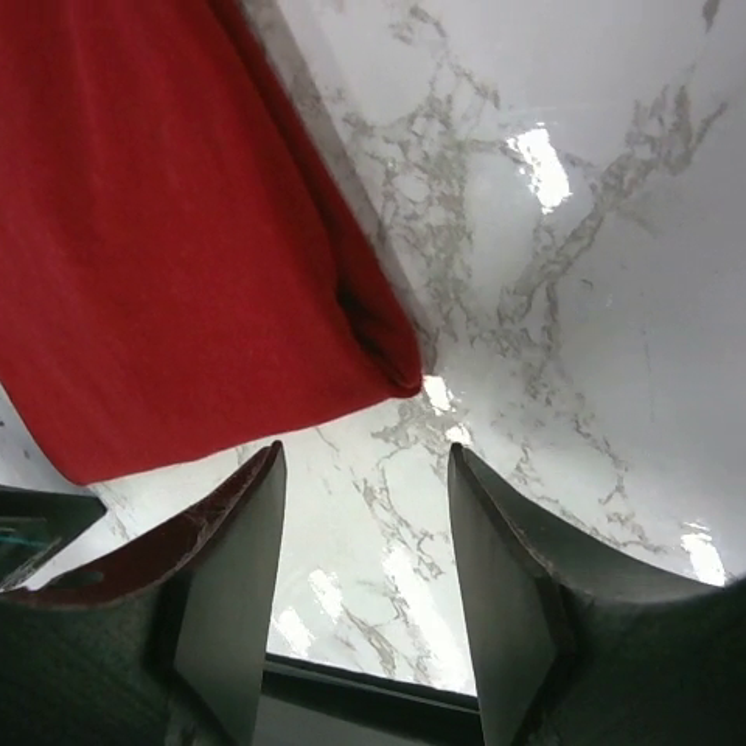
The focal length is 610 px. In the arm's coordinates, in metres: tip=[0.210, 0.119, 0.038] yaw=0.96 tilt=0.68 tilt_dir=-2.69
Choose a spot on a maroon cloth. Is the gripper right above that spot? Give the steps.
Maroon cloth: at (112, 202)
Going straight down, the gripper lands at: (424, 405)
Offset right in the image ≈ -0.107 m
Offset up in the image ≈ 0.043 m
Image right, in the arm's axes = (cos(yaw), sin(yaw)) = (cos(0.96), sin(0.96)) = (0.574, 0.819)
Image up, in the arm's axes = (-sin(yaw), cos(yaw)) = (-0.819, 0.574)
Move = offset right * image right + offset up * image up = -0.107 * (0.574, 0.819) + 0.043 * (-0.819, 0.574) = (-0.097, -0.063) m
New position = tip + move = (0.210, 0.119) + (-0.097, -0.063) = (0.113, 0.056) m
Distance to move = sqrt((-0.097)^2 + (-0.063)^2) = 0.116 m
Lined up (within 0.02 m)? 0.116 >= 0.02, so no
